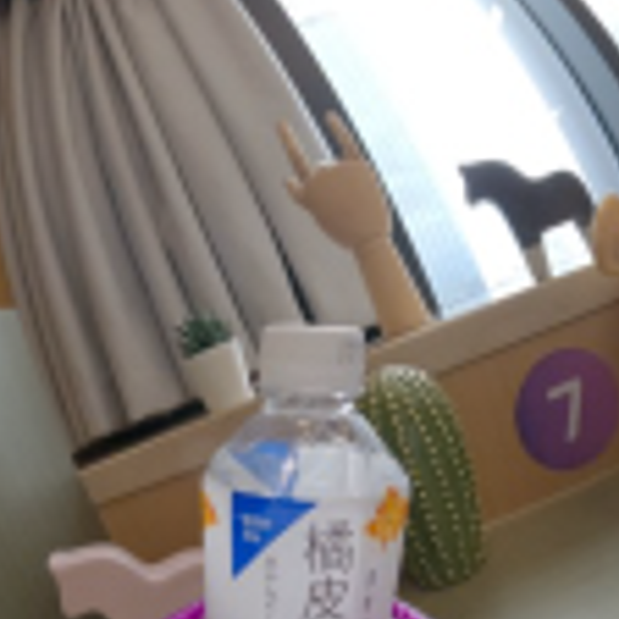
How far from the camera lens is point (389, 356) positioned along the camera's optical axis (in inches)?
16.88

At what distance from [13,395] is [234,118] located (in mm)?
583

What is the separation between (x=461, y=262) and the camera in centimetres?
103.7

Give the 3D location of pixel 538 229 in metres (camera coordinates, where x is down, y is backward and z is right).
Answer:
(-0.098, -0.485, 0.249)

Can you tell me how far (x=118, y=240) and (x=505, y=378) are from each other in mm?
637

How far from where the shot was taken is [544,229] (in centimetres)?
48.3

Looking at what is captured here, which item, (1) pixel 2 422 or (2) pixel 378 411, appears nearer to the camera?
(2) pixel 378 411

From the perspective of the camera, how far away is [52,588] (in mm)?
344

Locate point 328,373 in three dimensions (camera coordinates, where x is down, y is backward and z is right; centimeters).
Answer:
(1.4, -10.8, 0.4)

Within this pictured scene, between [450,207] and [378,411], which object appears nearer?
[378,411]

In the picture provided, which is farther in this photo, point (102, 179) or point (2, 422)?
point (102, 179)

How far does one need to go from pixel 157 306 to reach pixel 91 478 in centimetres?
32.4

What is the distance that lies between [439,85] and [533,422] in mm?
937

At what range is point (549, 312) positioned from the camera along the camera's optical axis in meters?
0.409

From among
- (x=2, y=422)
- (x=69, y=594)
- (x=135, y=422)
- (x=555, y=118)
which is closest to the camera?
(x=69, y=594)

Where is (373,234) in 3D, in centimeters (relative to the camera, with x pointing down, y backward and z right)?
(-8.4, -53.0, 7.0)

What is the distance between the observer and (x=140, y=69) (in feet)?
2.667

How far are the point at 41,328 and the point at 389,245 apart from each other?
63.7 centimetres

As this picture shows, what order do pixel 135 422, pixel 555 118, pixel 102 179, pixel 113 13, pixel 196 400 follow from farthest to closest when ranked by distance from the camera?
pixel 555 118, pixel 113 13, pixel 102 179, pixel 196 400, pixel 135 422

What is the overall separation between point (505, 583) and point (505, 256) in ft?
2.779

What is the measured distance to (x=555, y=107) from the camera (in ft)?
3.440

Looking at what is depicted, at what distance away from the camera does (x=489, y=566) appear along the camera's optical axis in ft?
1.128

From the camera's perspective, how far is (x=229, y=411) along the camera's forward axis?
449 millimetres
